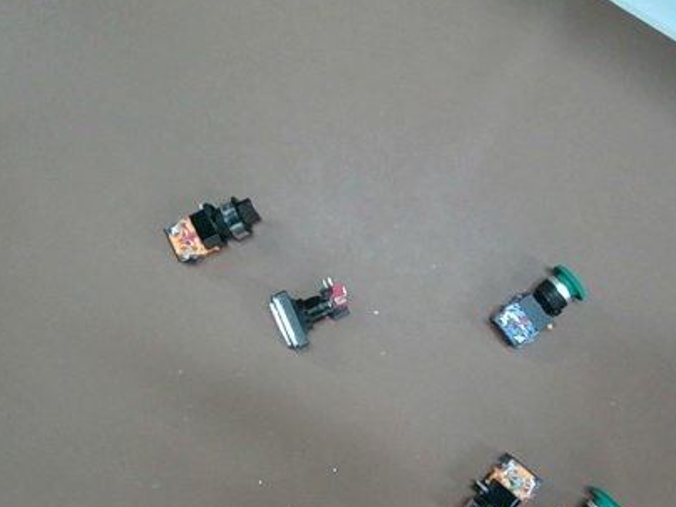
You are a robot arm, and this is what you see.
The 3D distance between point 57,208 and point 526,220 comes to 422 millimeters.
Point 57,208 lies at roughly 596 millimeters from the camera.
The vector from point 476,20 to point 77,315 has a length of 448 millimeters.
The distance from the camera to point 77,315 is 588 millimeters.
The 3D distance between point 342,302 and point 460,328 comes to 111 millimeters.
